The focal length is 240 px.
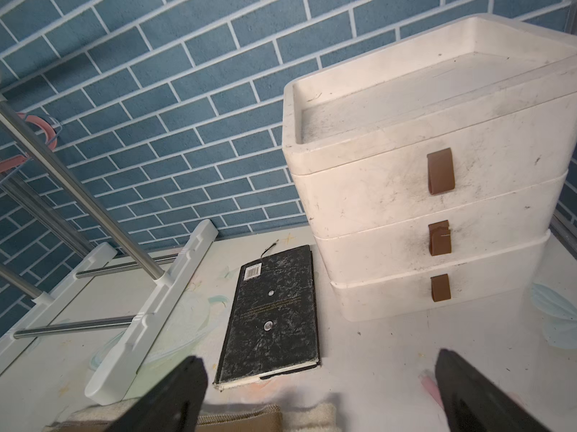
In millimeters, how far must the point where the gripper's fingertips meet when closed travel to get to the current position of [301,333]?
270

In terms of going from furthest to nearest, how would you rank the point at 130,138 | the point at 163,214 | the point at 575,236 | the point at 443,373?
1. the point at 163,214
2. the point at 130,138
3. the point at 575,236
4. the point at 443,373

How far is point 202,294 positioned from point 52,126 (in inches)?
19.16

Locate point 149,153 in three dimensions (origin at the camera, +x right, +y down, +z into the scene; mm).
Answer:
(-311, -131, 593)

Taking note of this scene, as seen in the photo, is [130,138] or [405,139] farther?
[130,138]

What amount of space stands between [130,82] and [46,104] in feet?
0.694

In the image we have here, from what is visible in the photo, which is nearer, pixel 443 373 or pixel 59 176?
pixel 443 373

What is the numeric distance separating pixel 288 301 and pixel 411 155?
0.282 m

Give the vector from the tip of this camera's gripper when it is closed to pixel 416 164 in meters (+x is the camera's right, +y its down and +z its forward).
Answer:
(0.104, -0.096, 0.115)

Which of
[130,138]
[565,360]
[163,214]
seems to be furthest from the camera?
[163,214]

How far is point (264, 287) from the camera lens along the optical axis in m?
0.438

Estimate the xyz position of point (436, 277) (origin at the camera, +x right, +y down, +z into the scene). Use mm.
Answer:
(184, 72, 280)

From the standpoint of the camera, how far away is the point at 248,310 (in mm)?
413

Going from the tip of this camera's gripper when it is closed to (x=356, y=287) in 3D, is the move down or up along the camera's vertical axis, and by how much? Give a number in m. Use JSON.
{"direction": "down", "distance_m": 0.033}

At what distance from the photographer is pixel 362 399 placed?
271 mm

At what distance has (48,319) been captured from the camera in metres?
0.635

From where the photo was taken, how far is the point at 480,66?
0.258m

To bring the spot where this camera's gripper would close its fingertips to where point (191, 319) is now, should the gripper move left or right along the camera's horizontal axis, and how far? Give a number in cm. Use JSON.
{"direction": "left", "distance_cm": 19.1}

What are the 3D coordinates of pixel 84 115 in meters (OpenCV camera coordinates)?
(-0.428, -0.197, 0.571)

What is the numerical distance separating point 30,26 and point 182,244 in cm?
49.0

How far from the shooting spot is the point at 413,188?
0.719 feet

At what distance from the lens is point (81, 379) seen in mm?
469

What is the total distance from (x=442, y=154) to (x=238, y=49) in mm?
386

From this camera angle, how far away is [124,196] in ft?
2.255

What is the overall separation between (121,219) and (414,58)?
79.1 cm

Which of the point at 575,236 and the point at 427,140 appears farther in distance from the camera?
the point at 575,236

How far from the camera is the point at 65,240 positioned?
0.792 metres
